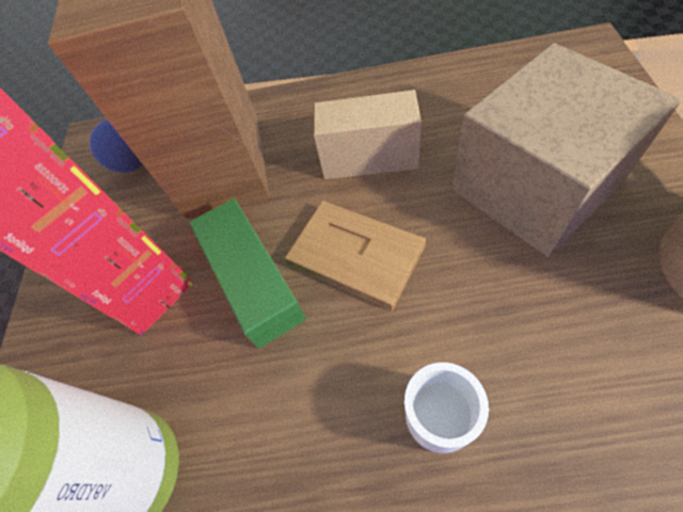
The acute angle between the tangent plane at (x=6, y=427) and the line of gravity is 33°.
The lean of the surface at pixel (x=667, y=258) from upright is 3°.
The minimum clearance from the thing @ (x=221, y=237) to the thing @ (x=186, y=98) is 0.014 metres.
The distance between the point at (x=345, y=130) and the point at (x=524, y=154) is 0.106 metres.
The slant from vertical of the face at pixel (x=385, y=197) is 90°.
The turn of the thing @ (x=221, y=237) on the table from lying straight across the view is 59°.
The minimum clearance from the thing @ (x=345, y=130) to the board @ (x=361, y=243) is 0.025 metres.
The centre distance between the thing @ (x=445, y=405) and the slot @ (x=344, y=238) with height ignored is 0.115 metres.
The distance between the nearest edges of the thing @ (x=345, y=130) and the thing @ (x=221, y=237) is 0.062 metres.
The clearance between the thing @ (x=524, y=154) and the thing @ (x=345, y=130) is 0.028 metres.
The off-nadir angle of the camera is 30°.
